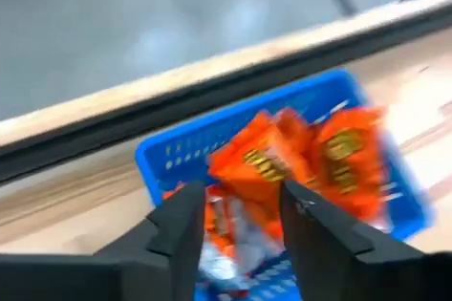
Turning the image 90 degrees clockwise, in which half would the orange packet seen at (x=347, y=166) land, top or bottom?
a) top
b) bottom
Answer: b) bottom
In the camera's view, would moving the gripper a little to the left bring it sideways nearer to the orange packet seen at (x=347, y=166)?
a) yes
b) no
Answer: b) no
